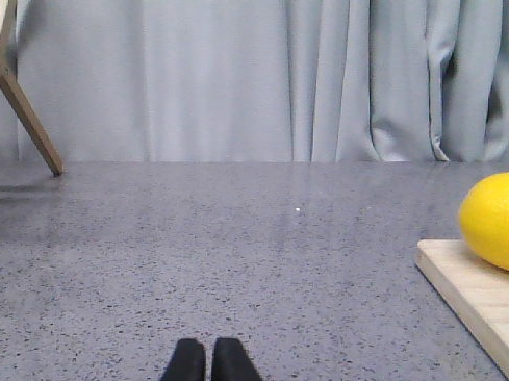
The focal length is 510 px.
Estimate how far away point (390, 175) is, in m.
0.635
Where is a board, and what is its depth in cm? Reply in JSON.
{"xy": [497, 302], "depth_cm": 30.1}
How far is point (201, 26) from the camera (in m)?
0.651
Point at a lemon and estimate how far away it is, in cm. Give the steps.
Pixel: (502, 208)
Edges: (500, 173), (500, 267)
Size in pixels = 267 - 173 = 94 px
Real size ≈ 6.1 cm
Distance from the camera = focal length * real size / size in pixels = 510 * 6.1 / 94 = 33.1 cm
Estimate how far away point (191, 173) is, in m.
0.654
